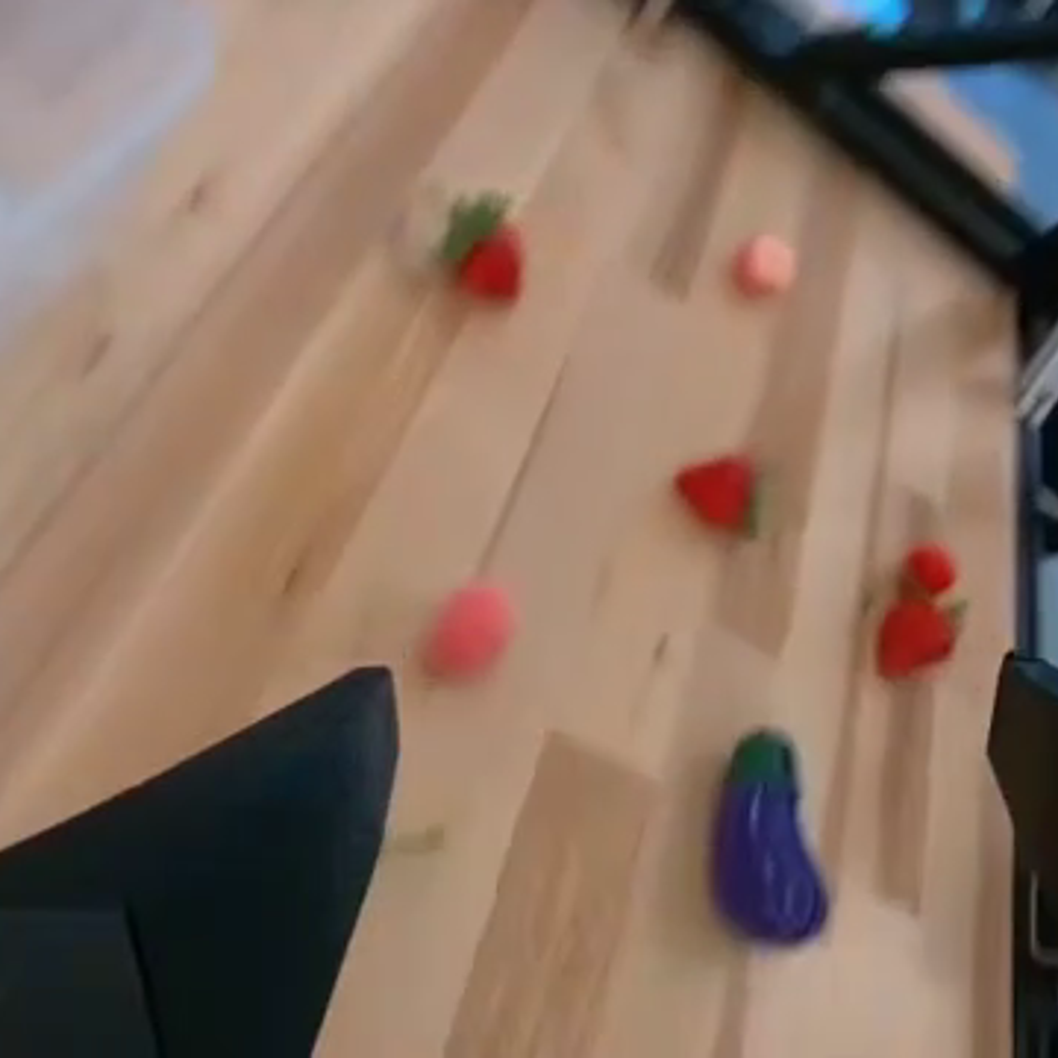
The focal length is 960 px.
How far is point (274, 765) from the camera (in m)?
0.08
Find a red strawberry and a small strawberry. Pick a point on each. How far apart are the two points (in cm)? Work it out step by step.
Red strawberry: pixel (718, 486), depth: about 39.1 cm
Small strawberry: pixel (483, 254), depth: about 36.9 cm
Offset in the image plane: about 12.9 cm
Depth offset = 39.1 - 36.9 = 2.2 cm
Straight-line distance = sqrt(offset in the image plane^2 + depth offset^2) = sqrt(12.9^2 + 2.2^2) = 13.1 cm
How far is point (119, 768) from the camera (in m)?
0.25
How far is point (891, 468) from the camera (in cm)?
49.2
